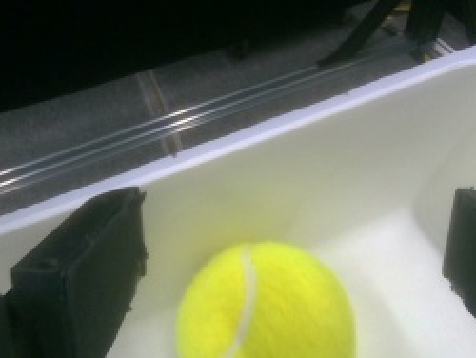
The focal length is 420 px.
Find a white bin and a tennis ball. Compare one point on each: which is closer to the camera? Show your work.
White bin: pixel (427, 134), depth ≈ 17.6 cm
Tennis ball: pixel (265, 326), depth ≈ 13.4 cm
Comparison: 13.4 < 17.6
Closer to the camera: tennis ball
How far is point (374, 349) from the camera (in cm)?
18.4
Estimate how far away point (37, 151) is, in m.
1.151
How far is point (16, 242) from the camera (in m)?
0.124
